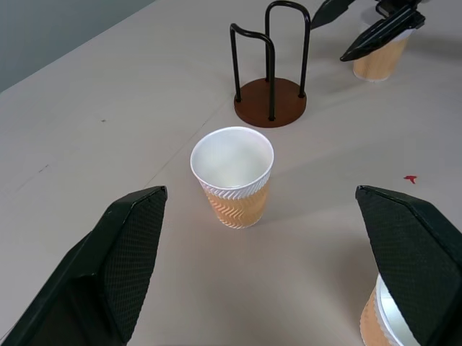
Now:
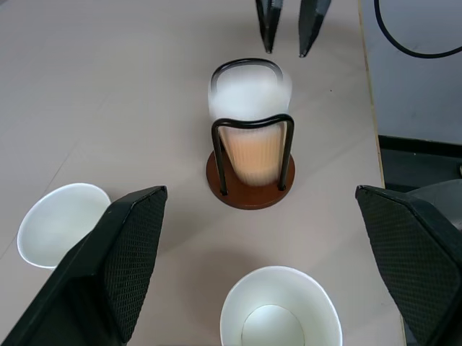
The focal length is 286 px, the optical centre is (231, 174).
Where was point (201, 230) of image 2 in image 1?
[325, 209]
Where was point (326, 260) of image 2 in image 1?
out of view
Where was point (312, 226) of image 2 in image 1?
hidden
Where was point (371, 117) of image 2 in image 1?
out of view
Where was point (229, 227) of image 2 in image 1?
[355, 214]
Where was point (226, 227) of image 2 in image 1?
[352, 214]
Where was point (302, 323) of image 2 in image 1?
hidden
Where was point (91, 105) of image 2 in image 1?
hidden
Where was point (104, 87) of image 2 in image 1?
[250, 65]
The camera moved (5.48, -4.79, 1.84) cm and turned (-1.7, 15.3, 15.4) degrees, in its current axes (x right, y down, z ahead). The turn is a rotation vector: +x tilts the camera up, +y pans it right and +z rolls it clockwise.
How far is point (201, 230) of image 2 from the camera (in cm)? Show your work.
In image 1: (325, 209)
Lens distortion: small
Corrected for the turn = (325, 209) rotated by (1.7, -15.3, -15.4) degrees = (251, 184)
Disparity in x = 251 - 201 = 50 px
Pixels from centre = 251 - 231 = 20 px
Depth = (focal length × move right - pixels from centre × move ahead) / disparity = (286 × 5.48 - 20 × 1.84) / 50 = (1567.28 - 36.8) / 50 = 1530.48 / 50 = 30.6 cm
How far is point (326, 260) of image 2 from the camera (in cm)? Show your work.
In image 1: out of view, so can't triangulate
Depth ≈ 27.6 cm
